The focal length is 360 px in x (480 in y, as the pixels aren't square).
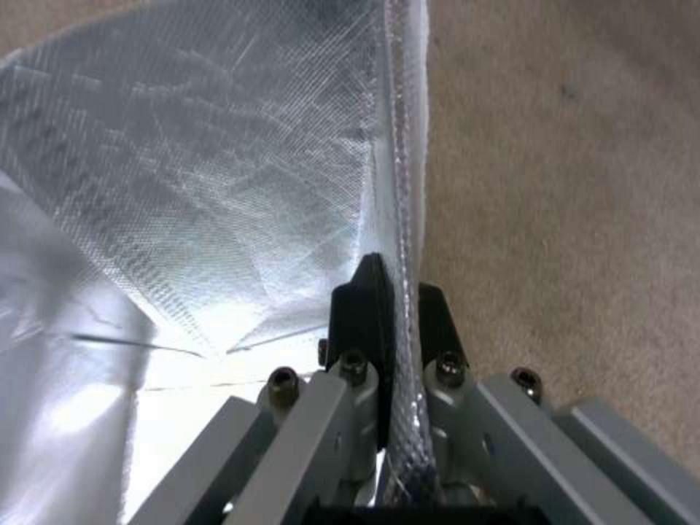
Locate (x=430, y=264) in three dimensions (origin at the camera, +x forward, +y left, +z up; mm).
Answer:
(375, -84, -2)

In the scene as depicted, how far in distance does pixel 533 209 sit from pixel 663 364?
172 mm

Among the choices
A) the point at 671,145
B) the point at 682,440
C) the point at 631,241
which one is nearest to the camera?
the point at 682,440

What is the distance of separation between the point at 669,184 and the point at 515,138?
20.7 centimetres

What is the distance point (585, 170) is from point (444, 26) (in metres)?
0.266

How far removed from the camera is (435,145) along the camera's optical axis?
446 millimetres

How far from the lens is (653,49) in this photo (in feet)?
1.936

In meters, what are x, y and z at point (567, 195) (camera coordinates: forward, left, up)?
(0.434, -0.267, 0.063)

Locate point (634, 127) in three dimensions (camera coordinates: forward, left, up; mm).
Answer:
(502, -407, 145)

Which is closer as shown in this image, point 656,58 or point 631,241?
point 631,241

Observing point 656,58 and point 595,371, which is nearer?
point 595,371

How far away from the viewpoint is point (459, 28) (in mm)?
553

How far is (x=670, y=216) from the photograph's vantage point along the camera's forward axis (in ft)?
1.431

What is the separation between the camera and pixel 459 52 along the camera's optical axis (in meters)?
0.529

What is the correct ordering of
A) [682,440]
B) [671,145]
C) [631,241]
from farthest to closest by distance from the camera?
[671,145] → [631,241] → [682,440]

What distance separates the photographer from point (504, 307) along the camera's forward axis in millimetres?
363

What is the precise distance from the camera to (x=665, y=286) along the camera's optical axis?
1.288 ft

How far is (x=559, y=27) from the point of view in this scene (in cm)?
58.7

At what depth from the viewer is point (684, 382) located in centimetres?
34.8

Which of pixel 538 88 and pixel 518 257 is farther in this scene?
pixel 538 88

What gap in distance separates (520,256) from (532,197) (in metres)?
0.073

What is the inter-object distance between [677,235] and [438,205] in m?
0.297

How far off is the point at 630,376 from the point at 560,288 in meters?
0.088
